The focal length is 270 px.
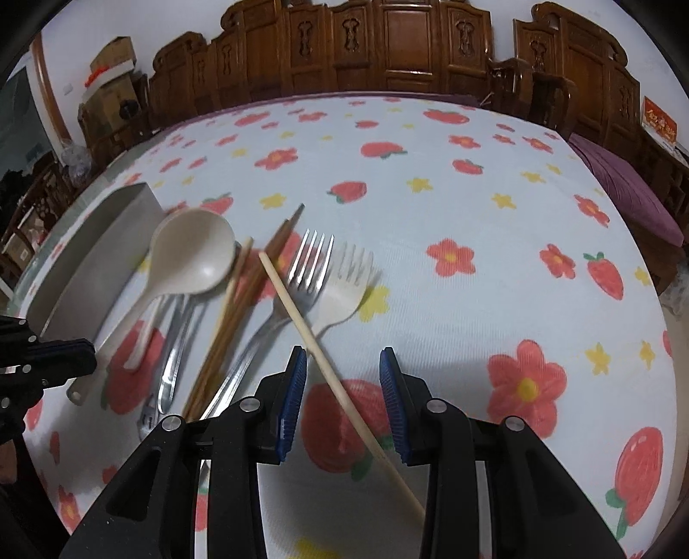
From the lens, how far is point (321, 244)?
176 millimetres

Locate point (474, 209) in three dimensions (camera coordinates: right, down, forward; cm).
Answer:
(11.1, -6.9, 19.8)

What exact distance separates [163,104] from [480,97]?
75.39 inches

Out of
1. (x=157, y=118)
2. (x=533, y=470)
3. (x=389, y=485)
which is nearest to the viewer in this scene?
(x=533, y=470)

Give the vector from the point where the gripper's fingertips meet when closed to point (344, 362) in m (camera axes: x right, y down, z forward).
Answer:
(-0.001, 0.001, 0.007)

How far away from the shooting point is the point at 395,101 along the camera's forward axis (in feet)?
1.35

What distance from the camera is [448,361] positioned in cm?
12.9

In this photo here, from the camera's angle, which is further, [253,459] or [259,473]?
[259,473]

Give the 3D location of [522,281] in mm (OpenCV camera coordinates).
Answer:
(122, -6, 151)

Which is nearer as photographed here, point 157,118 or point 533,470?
point 533,470

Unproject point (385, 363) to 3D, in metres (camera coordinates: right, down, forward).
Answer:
(0.018, 0.032, 0.111)

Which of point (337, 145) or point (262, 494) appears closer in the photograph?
point (262, 494)

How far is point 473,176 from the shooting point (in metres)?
0.23

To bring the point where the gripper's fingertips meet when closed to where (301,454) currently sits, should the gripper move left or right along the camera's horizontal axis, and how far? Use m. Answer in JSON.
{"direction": "left", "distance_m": 0.021}

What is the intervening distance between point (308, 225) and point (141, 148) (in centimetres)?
85.3

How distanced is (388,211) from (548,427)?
0.624 feet

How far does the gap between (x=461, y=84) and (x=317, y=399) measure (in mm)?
1186

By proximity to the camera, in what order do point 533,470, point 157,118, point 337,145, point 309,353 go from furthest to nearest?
point 157,118 > point 337,145 > point 309,353 > point 533,470

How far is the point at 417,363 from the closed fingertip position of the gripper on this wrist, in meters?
0.04

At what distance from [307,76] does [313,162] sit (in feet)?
3.53

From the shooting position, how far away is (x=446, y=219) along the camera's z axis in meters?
0.19

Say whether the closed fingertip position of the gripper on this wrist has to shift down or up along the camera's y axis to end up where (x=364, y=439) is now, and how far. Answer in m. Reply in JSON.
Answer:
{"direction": "down", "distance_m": 0.034}

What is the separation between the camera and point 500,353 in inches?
4.98

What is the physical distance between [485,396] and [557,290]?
9.9 centimetres

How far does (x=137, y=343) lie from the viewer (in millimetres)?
154

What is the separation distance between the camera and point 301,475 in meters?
0.10

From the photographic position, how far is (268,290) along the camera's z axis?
0.17 metres
